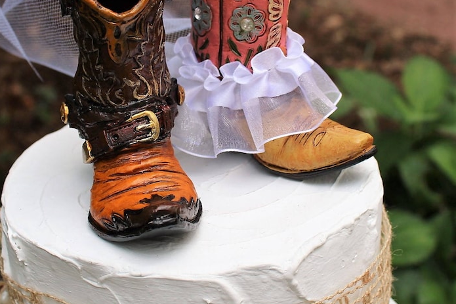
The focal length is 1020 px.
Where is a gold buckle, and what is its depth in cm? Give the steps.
Pixel: (147, 126)
Endpoints: (140, 112), (155, 139)
Apparent size = sqrt((155 - 140)^2 + (139 - 112)^2) = 31 px
Actual size: about 1.3 cm
Depth = focal length * actual size / apparent size = 1020 * 1.3 / 31 = 42.8 cm
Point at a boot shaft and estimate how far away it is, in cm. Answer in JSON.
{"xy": [117, 35], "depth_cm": 39.6}
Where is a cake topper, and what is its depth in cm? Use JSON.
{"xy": [123, 72], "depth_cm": 40.7}
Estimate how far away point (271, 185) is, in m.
0.443
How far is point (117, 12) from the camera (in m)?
0.401
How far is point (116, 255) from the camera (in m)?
0.400
